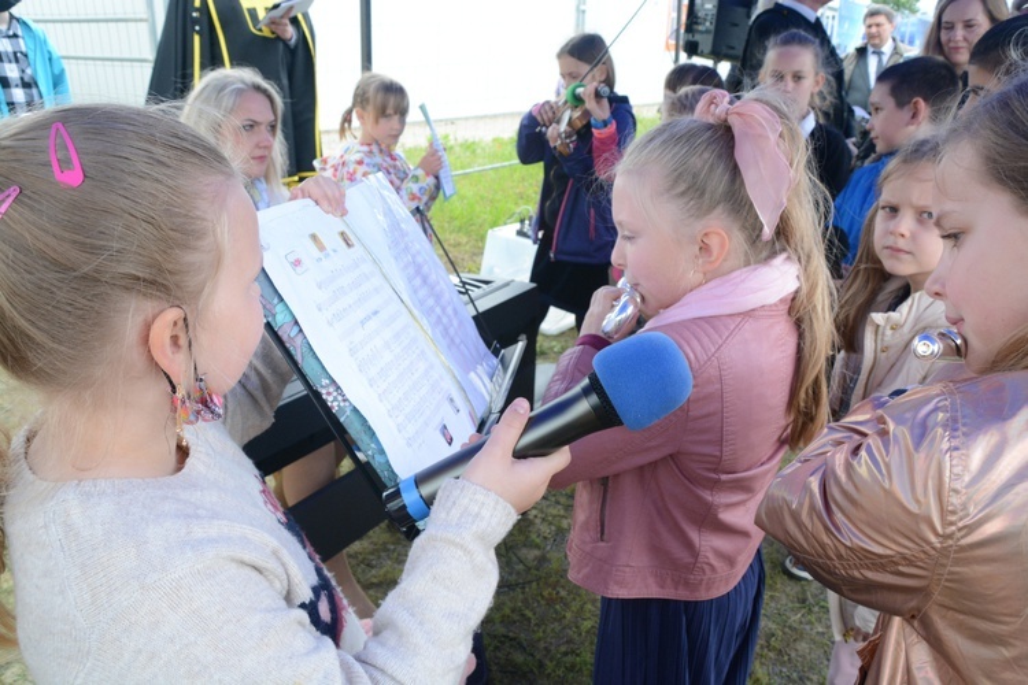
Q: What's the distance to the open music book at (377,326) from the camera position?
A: 92.2 centimeters.
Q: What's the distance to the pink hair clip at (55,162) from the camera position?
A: 61.7 centimeters.
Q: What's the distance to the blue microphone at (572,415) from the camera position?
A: 71.7 centimeters.
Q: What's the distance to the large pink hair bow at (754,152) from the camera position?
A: 94.7 centimeters.
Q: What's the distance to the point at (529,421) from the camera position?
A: 72.8 centimeters.
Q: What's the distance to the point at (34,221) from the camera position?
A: 61.2 centimeters.
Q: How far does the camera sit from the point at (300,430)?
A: 122.1 centimeters.
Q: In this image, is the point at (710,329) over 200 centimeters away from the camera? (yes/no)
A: No.
